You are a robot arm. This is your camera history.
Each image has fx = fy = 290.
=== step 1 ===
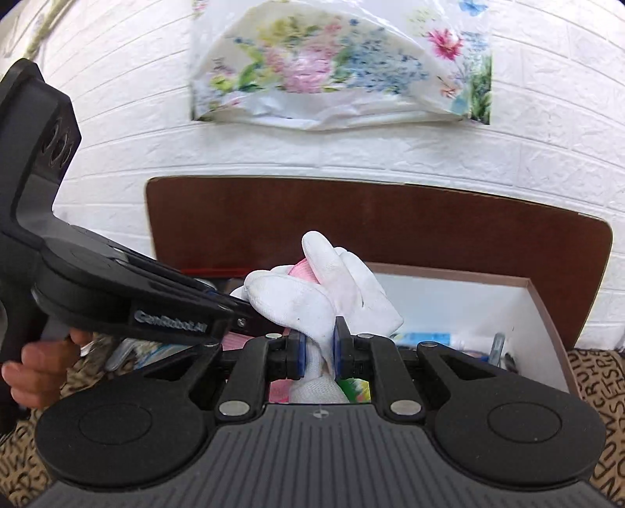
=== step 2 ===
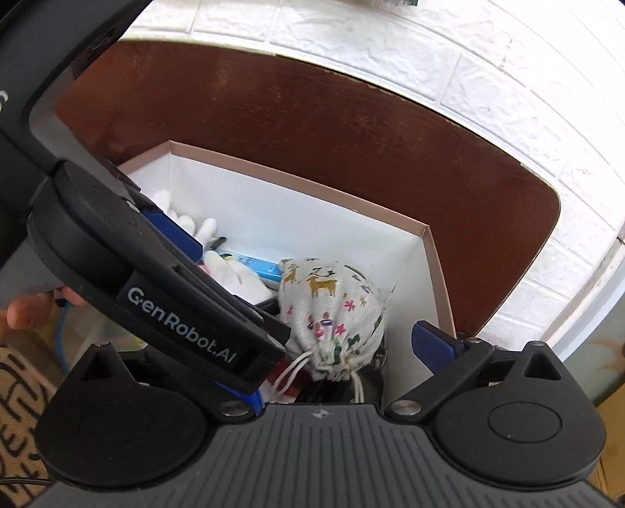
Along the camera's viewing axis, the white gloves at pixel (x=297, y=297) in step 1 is 13.8 centimeters out.
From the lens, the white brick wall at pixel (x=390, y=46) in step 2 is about 24.6 centimeters away.
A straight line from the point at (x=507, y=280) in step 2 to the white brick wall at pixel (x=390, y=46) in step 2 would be 31.2 centimeters long.
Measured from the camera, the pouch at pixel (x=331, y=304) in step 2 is 20.2 centimeters away.
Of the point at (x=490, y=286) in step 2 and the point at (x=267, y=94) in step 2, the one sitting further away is the point at (x=490, y=286) in step 2.
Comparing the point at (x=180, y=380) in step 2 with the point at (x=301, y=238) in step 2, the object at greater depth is the point at (x=301, y=238) in step 2.
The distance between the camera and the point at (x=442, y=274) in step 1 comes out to 39.4 centimeters.
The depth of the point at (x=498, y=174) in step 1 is 36.1 centimeters.
